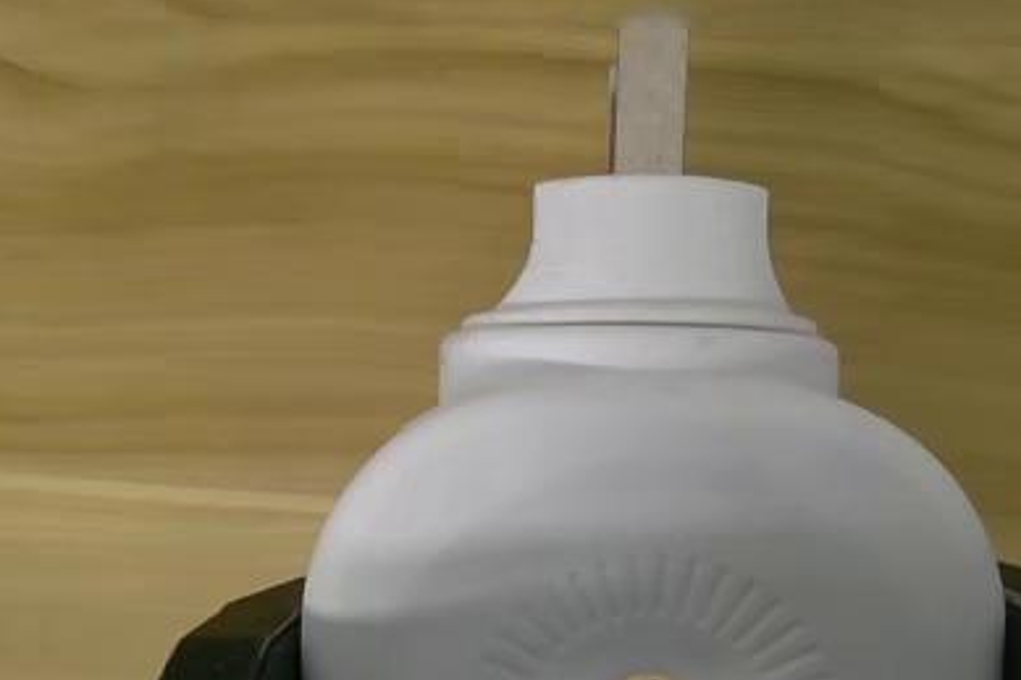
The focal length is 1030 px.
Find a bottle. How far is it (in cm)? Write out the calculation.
Position in the image: (657, 615)
Edge pixels: (303, 624), (1001, 624)
Apparent span = 1001 − 303 = 698 px
Real span ≈ 5.6 cm
Distance from the camera = focal length × real span / apparent span = 1030 × 5.6 / 698 = 8.3 cm
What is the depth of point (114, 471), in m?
0.181
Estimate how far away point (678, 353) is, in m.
0.081
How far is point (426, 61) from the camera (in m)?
0.170
